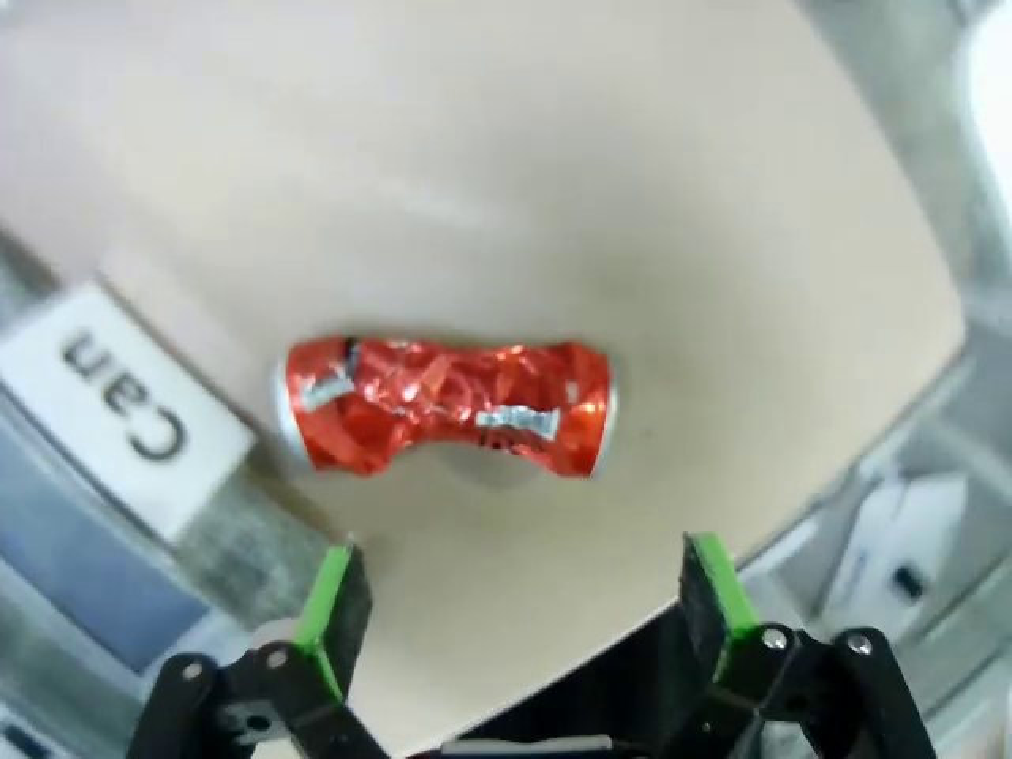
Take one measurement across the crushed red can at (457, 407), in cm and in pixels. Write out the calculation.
Real size ≈ 12.2 cm
Edge pixels: (276, 404), (615, 411)
Size in pixels = √((615 − 276)² + (411 − 404)²) = 339 px
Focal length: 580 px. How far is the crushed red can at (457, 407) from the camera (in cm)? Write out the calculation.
Depth = focal length × real size / size in pixels = 580 × 12.2 / 339 = 20.9 cm
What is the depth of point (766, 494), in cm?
27.7
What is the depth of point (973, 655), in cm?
147.7
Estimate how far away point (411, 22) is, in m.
0.196
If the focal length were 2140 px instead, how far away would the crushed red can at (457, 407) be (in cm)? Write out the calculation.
Depth = focal length × real size / size in pixels = 2140 × 12.2 / 339 = 77.0 cm
